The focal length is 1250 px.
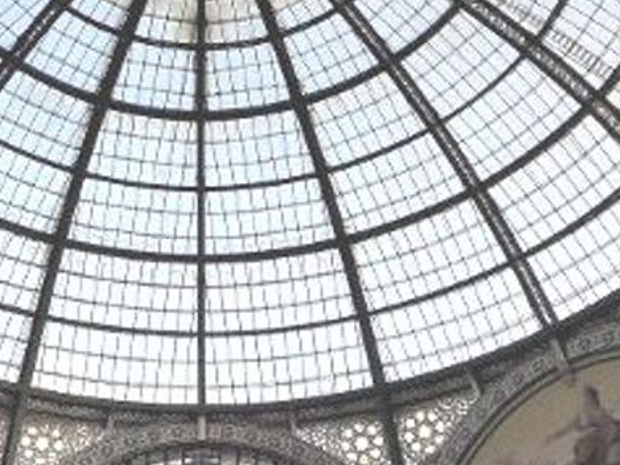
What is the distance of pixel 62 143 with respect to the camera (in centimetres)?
3800

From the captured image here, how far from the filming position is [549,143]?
122 ft

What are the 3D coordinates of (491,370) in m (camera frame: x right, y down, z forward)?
(5.22, 4.02, 36.76)

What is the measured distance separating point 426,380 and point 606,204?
7.25 m

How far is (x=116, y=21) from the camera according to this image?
3750cm

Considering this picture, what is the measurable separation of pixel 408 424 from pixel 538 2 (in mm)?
12754

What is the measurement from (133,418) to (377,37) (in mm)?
13734

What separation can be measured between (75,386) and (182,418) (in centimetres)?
348

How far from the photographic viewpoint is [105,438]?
1472 inches

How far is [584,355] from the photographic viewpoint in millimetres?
34606

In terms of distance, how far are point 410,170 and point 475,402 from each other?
291 inches

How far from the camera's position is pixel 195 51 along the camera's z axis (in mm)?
38424

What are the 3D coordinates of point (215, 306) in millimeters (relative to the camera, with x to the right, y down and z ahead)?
(-3032, 2371, 40118)

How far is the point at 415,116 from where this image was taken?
3825cm

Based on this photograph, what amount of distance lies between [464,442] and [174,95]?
13674mm

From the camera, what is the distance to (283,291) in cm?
3988

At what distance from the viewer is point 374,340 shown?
38.6m

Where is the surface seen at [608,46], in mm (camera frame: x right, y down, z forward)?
(8293, -5192, 35833)
